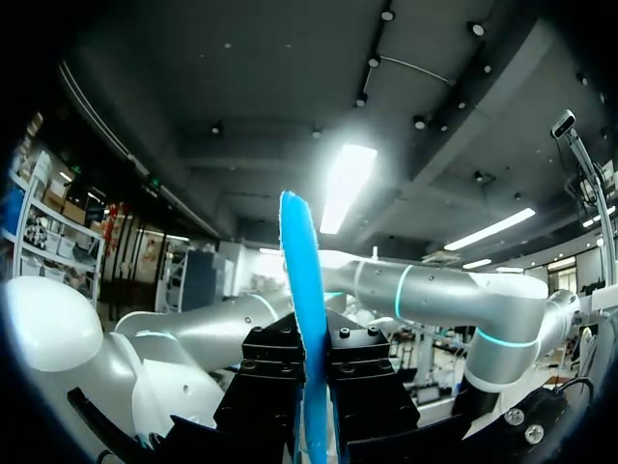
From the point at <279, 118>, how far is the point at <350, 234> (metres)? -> 3.018 metres.
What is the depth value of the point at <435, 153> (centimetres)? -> 160.8 centimetres.
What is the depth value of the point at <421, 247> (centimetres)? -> 444.1 centimetres.
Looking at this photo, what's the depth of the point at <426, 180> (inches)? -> 79.2 inches.
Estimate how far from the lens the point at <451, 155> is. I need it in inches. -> 58.9 inches.
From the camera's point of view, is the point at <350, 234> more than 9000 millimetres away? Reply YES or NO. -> NO.
